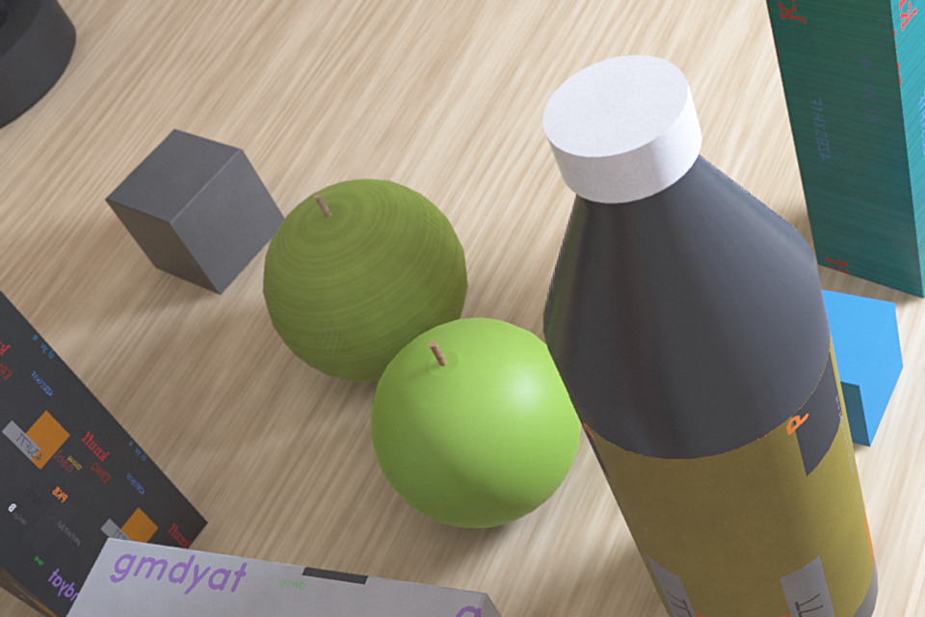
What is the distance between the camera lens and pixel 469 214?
1.812ft

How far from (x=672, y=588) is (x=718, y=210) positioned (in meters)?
0.130

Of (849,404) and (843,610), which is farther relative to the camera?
(849,404)

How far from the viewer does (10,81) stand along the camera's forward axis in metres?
0.719

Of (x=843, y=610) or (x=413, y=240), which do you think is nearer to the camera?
(x=843, y=610)

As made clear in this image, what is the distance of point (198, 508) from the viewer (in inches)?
19.43

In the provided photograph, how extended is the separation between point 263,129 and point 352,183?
180 millimetres

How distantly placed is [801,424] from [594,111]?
3.63 inches

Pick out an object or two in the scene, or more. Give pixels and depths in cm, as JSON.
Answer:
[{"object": "cube", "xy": [197, 209], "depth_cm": 54.8}]

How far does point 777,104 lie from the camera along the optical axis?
0.533m

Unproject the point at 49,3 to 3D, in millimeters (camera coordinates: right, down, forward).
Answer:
(-241, -178, 745)

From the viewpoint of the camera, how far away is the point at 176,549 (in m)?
0.376

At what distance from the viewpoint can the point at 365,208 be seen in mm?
465

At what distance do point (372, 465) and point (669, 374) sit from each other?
0.223m

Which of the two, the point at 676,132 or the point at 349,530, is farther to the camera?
the point at 349,530

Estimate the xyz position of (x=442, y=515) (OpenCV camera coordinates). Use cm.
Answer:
(-0.6, 6.7, 41.5)

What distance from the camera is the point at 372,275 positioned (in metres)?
0.454

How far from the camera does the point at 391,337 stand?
46.2 centimetres
